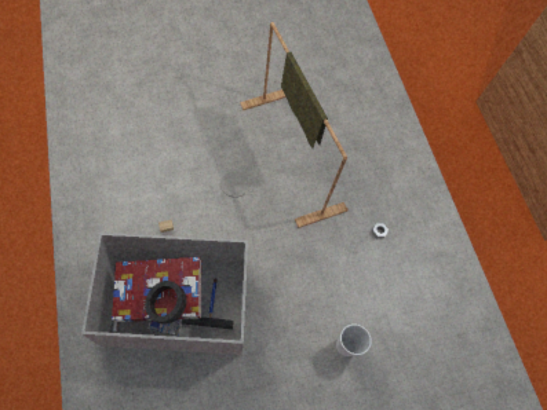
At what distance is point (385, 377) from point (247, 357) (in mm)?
361

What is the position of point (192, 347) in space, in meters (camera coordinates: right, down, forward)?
(-0.203, 0.357, 1.122)

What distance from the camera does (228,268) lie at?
1.299 metres

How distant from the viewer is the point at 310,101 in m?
1.198

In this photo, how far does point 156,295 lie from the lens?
3.659 ft

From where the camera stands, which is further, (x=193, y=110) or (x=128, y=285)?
(x=193, y=110)

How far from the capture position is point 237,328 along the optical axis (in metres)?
1.225

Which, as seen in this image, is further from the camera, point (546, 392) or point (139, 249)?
point (546, 392)

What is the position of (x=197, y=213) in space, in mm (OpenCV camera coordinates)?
(-228, 26, 1372)

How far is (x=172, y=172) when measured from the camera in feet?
4.690

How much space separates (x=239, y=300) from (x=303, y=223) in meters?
0.300

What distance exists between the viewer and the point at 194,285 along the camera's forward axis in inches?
44.64

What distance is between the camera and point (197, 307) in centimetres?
110.9

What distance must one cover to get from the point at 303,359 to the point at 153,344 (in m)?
0.396

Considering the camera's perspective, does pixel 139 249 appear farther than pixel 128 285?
Yes

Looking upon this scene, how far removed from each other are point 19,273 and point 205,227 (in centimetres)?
106.2

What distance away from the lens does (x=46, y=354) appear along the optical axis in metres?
1.739
